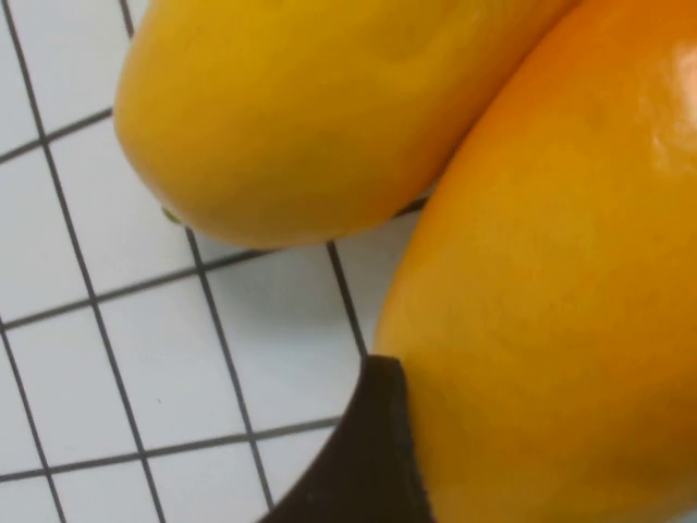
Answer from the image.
Question: Camera-to-pixel (399, 242) range?
Answer: 16.0 centimetres

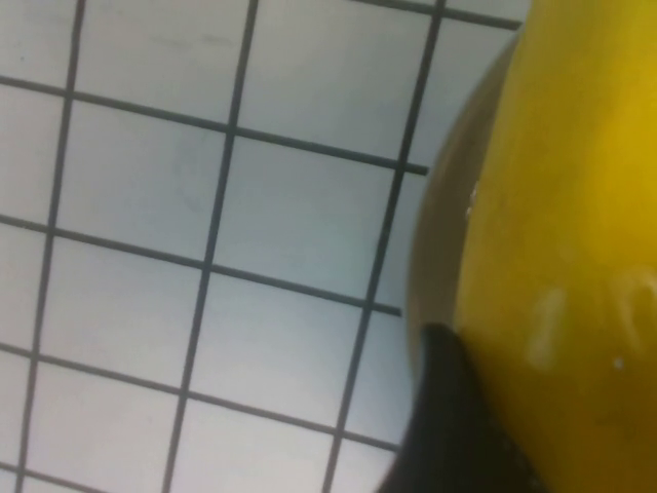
Question: Camera-to-pixel (31, 14) range?
Answer: 18.3 centimetres

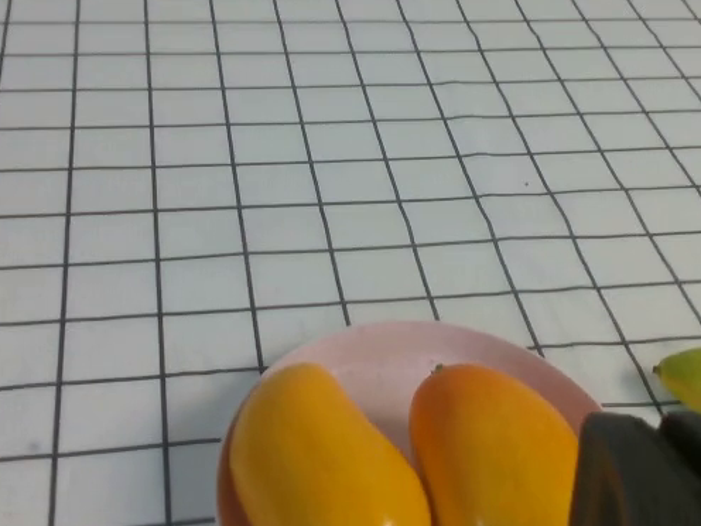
Question: Camera-to-pink plate @ (372, 351) range?
Answer: 41.6 centimetres

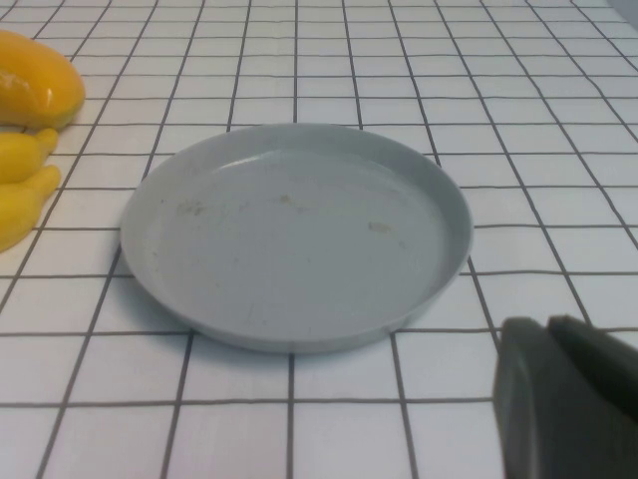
Question: Camera-to-grey plate @ (299, 240) range?
Answer: 35.2 centimetres

